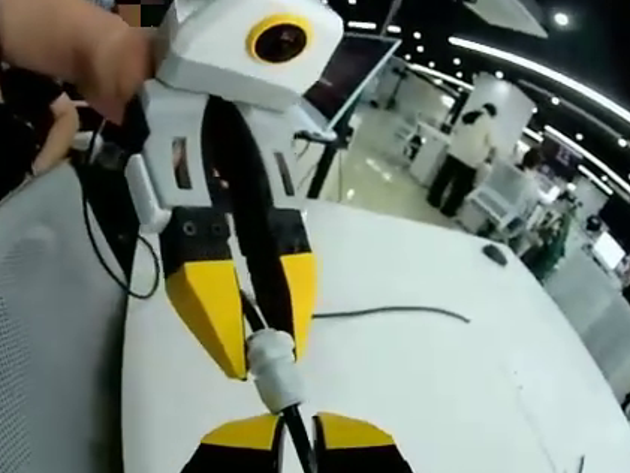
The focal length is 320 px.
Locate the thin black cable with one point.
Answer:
(298, 436)

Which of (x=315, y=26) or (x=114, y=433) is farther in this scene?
(x=114, y=433)

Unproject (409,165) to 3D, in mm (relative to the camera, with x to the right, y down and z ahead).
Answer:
(1357, -1026, 4335)

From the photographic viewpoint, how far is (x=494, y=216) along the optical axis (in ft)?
8.92

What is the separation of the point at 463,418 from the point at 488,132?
3.45 m

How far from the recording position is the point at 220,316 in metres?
0.11

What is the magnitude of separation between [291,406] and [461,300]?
59.0 centimetres

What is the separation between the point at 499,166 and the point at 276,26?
10.646 feet

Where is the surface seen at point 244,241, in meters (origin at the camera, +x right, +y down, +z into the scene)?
(-0.034, 0.002, 0.153)

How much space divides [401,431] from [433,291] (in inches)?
12.85

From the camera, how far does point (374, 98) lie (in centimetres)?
531.2

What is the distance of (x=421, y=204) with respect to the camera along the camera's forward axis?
3.52 meters

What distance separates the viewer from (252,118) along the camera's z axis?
151 mm

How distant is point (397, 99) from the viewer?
5.25 meters

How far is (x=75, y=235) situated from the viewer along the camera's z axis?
0.26 m

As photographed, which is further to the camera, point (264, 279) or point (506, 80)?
point (506, 80)

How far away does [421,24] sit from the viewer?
4.40 m

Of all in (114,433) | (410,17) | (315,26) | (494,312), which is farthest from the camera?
(410,17)
